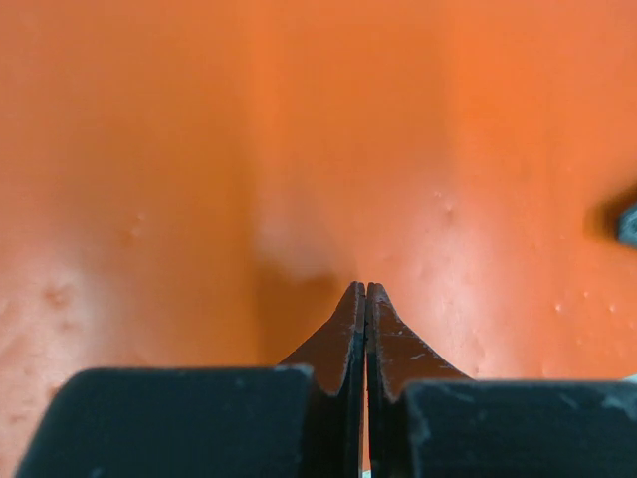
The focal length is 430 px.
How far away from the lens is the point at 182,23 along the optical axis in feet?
0.474

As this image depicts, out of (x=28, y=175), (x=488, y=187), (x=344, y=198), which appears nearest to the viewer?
(x=28, y=175)

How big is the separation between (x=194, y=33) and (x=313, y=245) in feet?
0.262

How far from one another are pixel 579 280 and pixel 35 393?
213mm

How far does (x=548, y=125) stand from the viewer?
7.44 inches

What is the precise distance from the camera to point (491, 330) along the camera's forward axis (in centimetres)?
17.6

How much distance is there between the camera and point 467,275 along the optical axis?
175 millimetres

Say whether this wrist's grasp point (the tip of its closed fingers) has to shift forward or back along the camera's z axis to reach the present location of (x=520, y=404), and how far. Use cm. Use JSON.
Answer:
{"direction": "back", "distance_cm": 11.8}

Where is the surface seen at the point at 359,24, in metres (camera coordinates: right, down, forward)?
(0.016, -0.082, 0.162)

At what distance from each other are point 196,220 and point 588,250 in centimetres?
17.4

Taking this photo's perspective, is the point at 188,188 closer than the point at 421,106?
Yes

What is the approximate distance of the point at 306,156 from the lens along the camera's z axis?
15.4 cm

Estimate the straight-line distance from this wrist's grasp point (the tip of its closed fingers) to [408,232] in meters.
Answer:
0.034

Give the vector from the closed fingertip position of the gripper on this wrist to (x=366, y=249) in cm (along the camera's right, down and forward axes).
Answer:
(0.1, -1.5, 1.1)

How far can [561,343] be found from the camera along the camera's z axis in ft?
0.605

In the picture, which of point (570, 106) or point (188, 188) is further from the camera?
point (570, 106)

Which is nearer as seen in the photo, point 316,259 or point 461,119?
point 316,259

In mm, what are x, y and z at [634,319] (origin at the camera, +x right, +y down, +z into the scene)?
(155, 39, 194)

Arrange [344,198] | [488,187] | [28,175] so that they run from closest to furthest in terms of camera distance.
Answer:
[28,175]
[344,198]
[488,187]

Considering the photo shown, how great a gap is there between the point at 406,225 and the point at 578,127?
0.342 feet

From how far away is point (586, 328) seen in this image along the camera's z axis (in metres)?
0.188

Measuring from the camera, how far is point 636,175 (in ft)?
0.642

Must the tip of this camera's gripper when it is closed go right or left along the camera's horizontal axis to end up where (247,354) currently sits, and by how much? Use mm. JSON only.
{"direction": "left", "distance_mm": 40}

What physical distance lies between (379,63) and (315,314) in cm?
9.8

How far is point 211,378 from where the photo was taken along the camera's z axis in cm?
3.4

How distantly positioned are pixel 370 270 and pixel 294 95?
0.069 metres

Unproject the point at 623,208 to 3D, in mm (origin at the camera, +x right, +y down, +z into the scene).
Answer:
(149, -15, 193)
